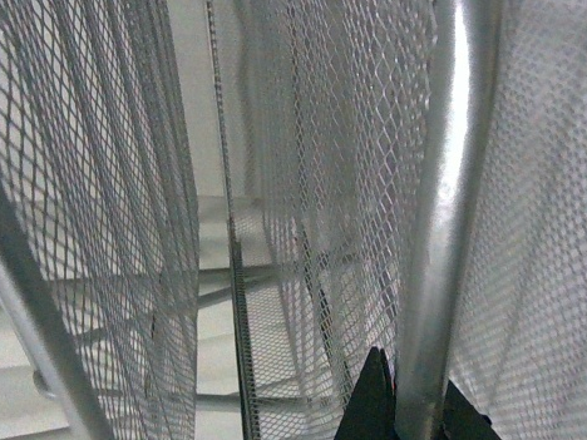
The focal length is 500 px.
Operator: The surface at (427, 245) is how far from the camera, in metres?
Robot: 0.072 metres, roughly.
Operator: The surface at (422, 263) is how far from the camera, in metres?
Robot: 0.073 metres, roughly.
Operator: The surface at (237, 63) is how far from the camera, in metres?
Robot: 0.381 metres, roughly.
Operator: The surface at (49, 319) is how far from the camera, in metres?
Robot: 0.095 metres, roughly.
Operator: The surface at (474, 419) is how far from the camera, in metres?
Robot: 0.071 metres, roughly.
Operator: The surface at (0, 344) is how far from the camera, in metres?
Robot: 0.445 metres, roughly.
